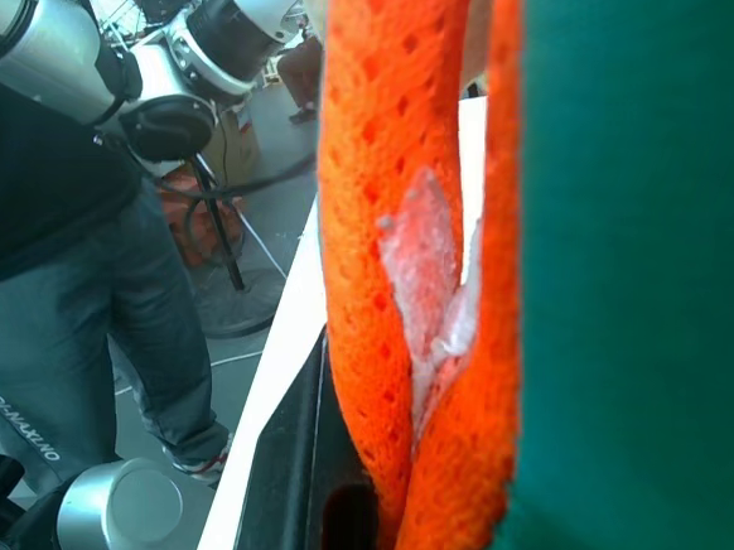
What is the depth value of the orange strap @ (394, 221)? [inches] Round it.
about 2 in
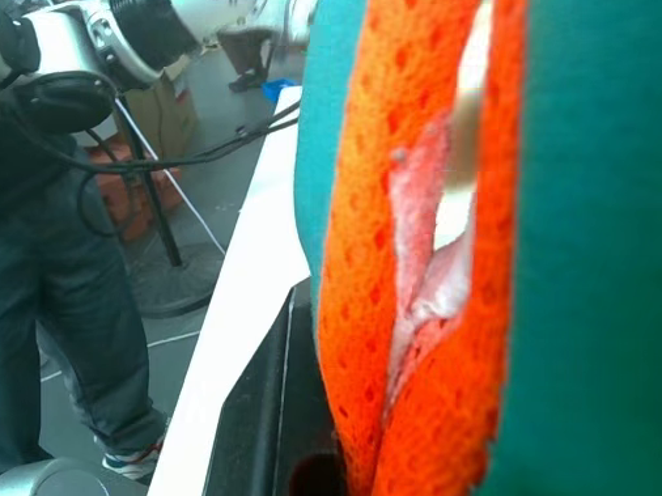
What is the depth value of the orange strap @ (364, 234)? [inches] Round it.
about 2 in
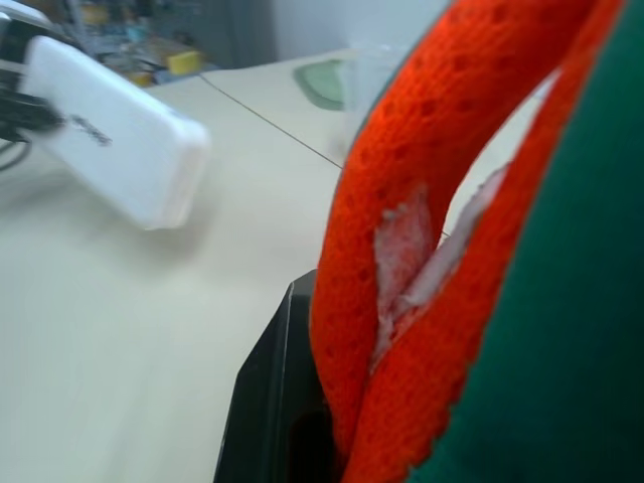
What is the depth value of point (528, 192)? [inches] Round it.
about 2 in
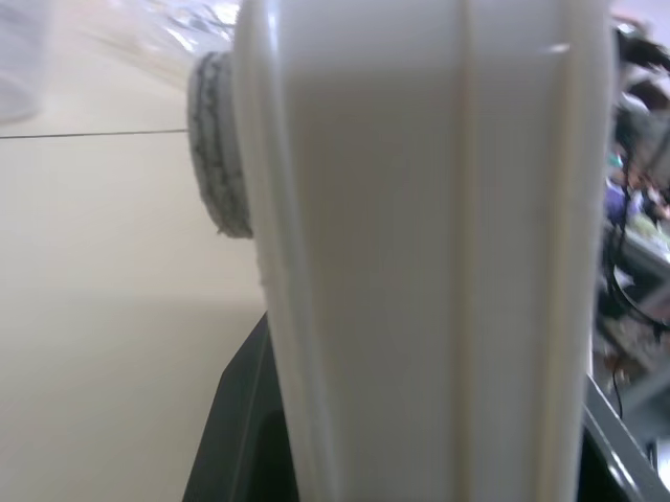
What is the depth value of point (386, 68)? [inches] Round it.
about 2 in
